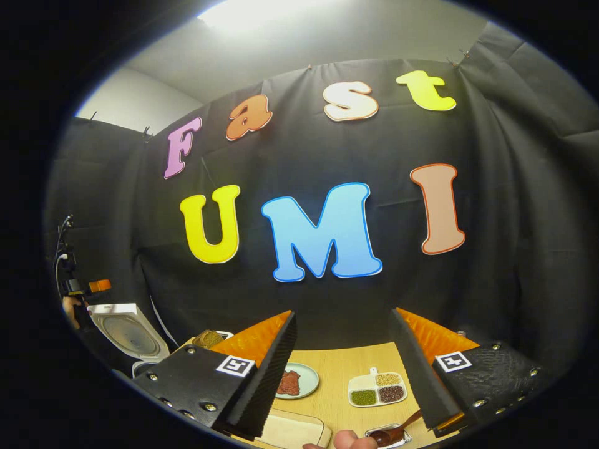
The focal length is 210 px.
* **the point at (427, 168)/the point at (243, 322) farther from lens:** the point at (243, 322)
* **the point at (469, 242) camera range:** 17.8 inches
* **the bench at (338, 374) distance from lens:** 17.7 inches
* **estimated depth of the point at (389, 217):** 20.6 inches
